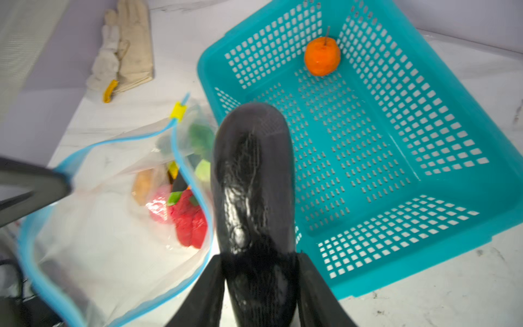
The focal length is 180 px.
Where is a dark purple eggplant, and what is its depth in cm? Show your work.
Position in the image: (252, 175)
Edge pixels: (214, 217), (294, 213)
Size in the image = sqrt((294 - 214)^2 + (217 - 213)^2) = 80 px
Physical size ≈ 3.5 cm
Distance from the camera = focal length * physical size / size in the image = 180 * 3.5 / 80 = 7.9 cm
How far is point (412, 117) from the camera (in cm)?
25.2
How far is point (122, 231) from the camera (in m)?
0.39
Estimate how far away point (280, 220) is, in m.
0.08
